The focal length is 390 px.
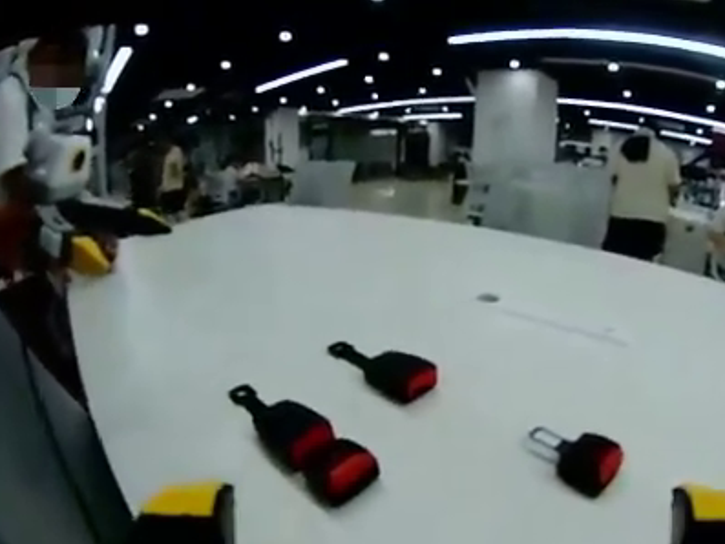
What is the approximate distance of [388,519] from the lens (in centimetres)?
24.0

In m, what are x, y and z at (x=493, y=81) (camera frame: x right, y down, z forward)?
(1.894, -3.075, 5.294)

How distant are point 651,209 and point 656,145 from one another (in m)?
0.491

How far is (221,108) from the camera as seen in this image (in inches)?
240.97

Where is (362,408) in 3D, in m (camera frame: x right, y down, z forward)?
(-0.003, 0.137, 0.374)

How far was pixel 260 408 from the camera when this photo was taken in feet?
1.231

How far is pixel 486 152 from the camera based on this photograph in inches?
221.30

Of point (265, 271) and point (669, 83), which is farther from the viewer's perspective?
point (669, 83)

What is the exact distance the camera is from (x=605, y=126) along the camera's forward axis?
201.85 inches

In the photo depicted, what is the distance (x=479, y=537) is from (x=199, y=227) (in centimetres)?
157.0

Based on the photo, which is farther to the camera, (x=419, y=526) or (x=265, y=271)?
(x=265, y=271)

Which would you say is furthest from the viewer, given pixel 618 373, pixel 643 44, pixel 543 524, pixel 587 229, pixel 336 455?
pixel 643 44

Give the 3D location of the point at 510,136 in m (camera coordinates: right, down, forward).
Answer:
(2.164, -2.160, 5.367)

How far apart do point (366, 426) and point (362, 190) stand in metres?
6.236

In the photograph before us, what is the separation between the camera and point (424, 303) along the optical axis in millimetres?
630

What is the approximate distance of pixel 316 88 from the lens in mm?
6459

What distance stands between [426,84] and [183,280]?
20.571 feet

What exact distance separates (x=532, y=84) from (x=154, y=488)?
20.441 ft

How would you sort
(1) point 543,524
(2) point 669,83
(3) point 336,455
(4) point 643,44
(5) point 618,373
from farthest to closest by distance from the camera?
(2) point 669,83 > (4) point 643,44 > (5) point 618,373 > (3) point 336,455 > (1) point 543,524

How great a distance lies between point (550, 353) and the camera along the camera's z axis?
17.89 inches

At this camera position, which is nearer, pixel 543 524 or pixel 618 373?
pixel 543 524

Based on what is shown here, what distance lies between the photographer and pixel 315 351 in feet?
1.626

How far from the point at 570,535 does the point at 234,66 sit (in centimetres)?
664.6
